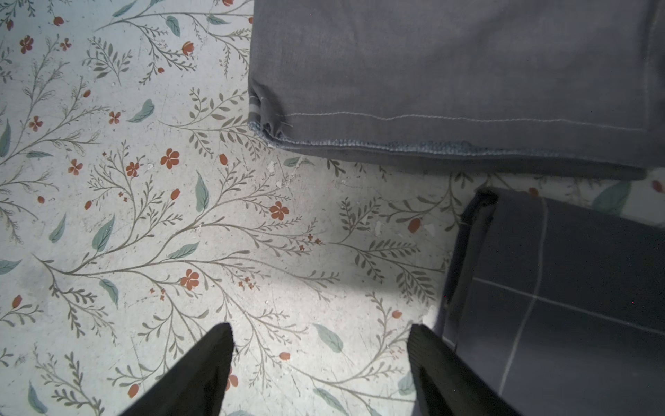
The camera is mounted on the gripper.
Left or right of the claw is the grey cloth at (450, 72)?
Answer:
right
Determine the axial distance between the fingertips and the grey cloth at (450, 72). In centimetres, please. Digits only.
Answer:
11.6
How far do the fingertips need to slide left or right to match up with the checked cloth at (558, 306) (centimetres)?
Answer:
right by 13.4
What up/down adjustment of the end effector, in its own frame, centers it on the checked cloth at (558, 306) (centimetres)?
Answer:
down by 2.0
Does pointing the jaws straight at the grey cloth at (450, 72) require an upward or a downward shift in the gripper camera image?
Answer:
up
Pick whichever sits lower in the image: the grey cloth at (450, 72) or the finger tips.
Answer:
the finger tips
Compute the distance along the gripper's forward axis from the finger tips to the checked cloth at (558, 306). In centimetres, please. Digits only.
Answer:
3.4
